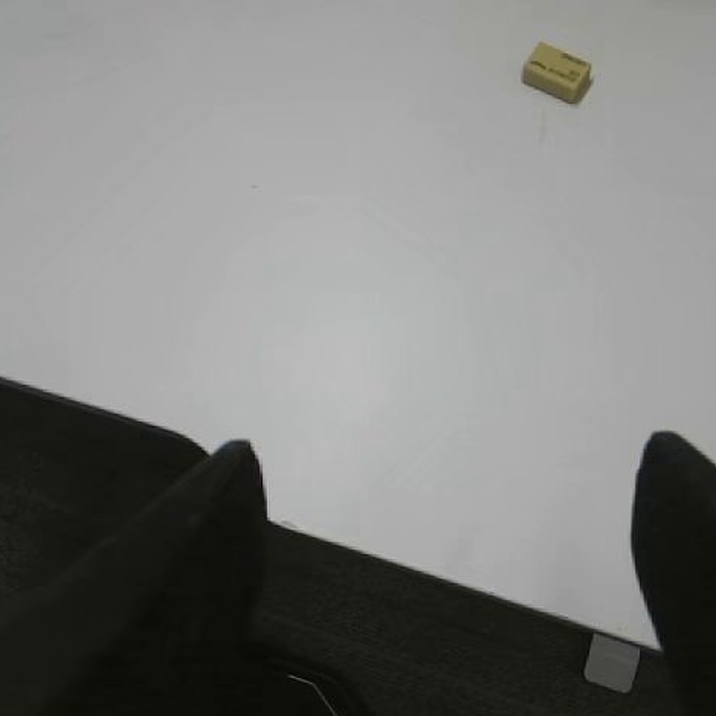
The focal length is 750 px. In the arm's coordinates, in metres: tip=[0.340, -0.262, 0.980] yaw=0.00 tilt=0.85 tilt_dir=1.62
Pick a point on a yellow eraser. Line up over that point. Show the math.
Yellow eraser: pixel (561, 75)
Spot straight below the gripper: (471, 601)
Offset right in the image: about 0.052 m
Offset up in the image: about 0.259 m
Image right, in the arm's axes = (cos(yaw), sin(yaw)) = (cos(0.00), sin(0.00)) = (1.000, 0.000)
Image up, in the arm's axes = (-sin(yaw), cos(yaw)) = (0.000, 1.000)
Move = offset right * image right + offset up * image up = 0.052 * (1.000, 0.000) + 0.259 * (0.000, 1.000) = (0.052, 0.259) m
Goal = tip + move = (0.340, -0.262) + (0.052, 0.259) = (0.392, -0.003) m
Distance to move = sqrt(0.052^2 + 0.259^2) = 0.264 m
Lined up before the move (within 0.02 m)? 0.264 >= 0.02, so no
